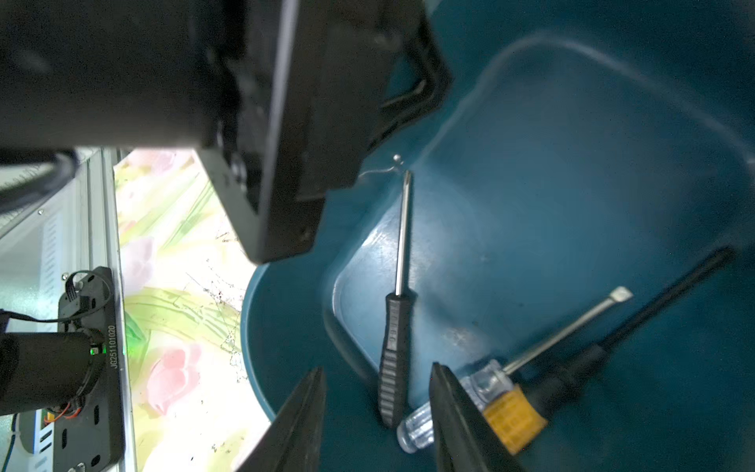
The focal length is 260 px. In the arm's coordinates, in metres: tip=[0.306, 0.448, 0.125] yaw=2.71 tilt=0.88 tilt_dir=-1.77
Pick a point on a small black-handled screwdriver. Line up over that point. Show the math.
Small black-handled screwdriver: at (396, 339)
Where the gripper would land: (406, 369)
Gap right in the picture ≈ -0.004 m
Gap up in the picture ≈ 0.016 m
Picture right, in the arm's axes = (cos(yaw), sin(yaw)) = (cos(2.71), sin(2.71)) = (-0.908, 0.418)
Picture up, in the arm's axes = (-sin(yaw), cos(yaw)) = (-0.418, -0.908)
Move = gap right × picture right + gap up × picture up = -0.004 × (-0.908, 0.418) + 0.016 × (-0.418, -0.908) = (-0.003, -0.016) m
New position = tip + move = (0.306, 0.448) + (-0.003, -0.016) = (0.303, 0.432) m
Distance to move = √((-0.003)² + (-0.016)²) = 0.016 m
Lined up to begin with (within 0.02 m)? 0.016 < 0.02, so yes
